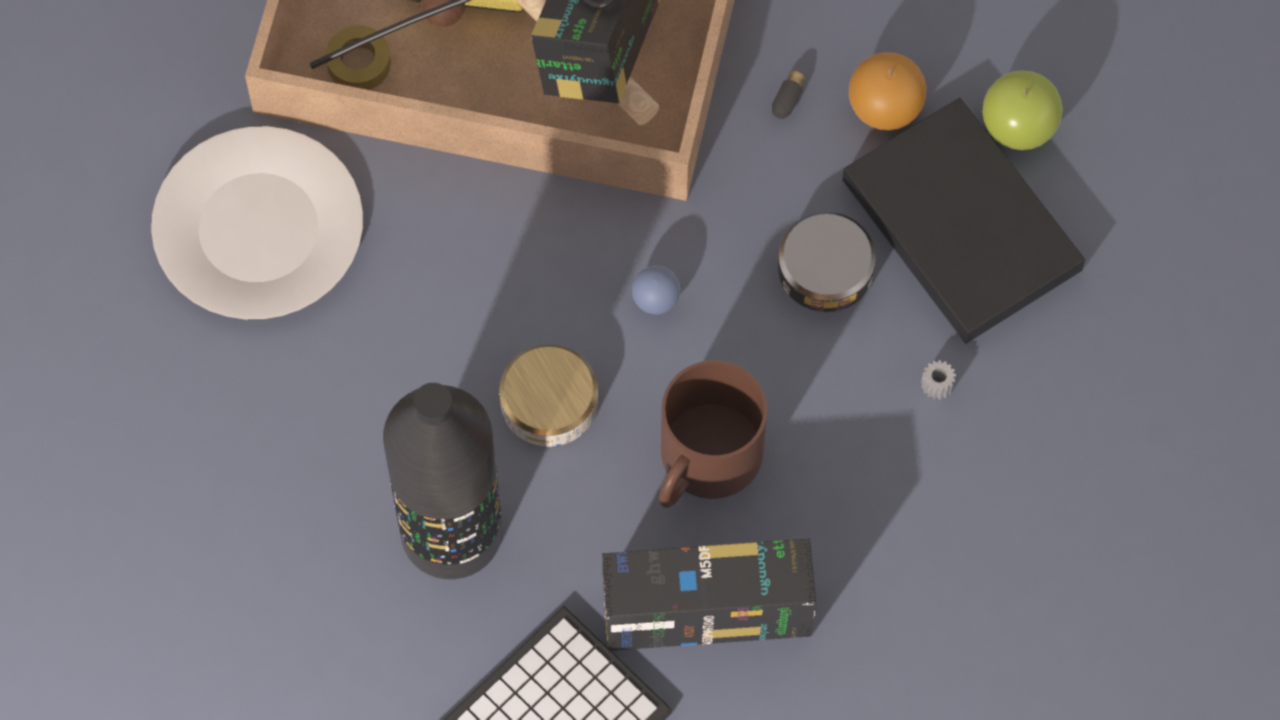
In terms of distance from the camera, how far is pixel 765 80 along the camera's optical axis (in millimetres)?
3272

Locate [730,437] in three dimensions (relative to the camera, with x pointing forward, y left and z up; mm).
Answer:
(3138, -79, -67)

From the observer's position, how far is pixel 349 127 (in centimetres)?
324.2

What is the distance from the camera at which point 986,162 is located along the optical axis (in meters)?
3.212

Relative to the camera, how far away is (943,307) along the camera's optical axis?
3.174 m

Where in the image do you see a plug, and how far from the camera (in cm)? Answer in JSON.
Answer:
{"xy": [788, 95], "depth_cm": 324.5}

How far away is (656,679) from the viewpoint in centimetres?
306.1

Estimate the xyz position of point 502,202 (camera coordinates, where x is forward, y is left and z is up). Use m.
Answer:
(3.226, 0.123, 0.141)

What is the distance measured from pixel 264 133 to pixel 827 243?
0.515 meters

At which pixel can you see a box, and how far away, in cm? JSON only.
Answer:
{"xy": [708, 594], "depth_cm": 298.9}

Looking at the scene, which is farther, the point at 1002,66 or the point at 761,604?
the point at 1002,66

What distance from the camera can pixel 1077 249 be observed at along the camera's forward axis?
3181mm

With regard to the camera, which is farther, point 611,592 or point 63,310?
point 63,310

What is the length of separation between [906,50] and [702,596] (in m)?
0.592

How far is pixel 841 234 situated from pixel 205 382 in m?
0.573

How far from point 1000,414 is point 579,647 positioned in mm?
426

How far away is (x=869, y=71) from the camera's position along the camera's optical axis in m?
3.209

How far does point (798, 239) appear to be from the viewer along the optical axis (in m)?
3.175
